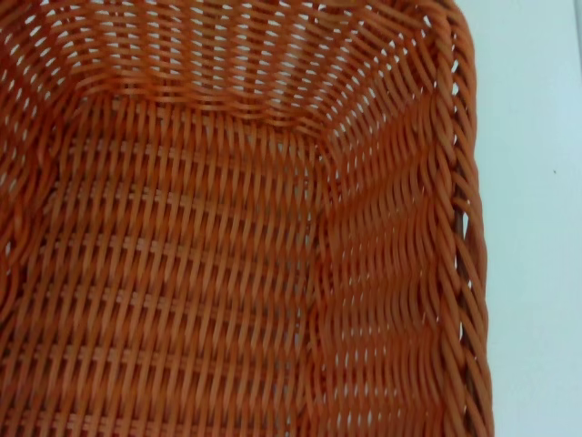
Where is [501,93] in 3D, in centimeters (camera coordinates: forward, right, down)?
(38.7, 14.2, -8.8)

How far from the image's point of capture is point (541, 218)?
354 mm

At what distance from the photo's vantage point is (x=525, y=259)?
13.26 inches

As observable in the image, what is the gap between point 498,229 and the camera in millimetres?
339

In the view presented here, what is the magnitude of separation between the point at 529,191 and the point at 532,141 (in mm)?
41

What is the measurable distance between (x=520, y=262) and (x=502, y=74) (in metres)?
0.143

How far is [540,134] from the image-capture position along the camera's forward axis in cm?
38.4

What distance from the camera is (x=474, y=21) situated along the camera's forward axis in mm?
408

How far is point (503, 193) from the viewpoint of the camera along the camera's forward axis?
352mm

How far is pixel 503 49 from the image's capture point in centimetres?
40.6

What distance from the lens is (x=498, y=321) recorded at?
31.4 cm

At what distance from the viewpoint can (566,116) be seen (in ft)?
1.315

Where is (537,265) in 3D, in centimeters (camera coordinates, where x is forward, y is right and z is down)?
(33.8, 14.6, 2.8)

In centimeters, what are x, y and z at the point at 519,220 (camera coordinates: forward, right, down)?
(34.7, 13.9, 0.1)
